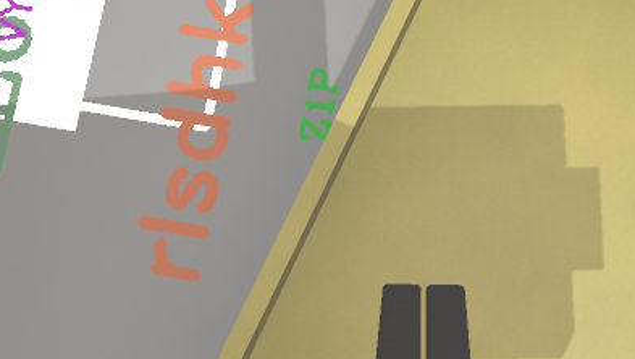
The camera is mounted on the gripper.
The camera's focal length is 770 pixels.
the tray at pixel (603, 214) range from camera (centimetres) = 19.1
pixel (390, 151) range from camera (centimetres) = 19.6
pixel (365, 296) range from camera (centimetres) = 19.5
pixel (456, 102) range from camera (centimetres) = 19.5
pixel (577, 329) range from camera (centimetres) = 19.0
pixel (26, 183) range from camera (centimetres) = 20.6
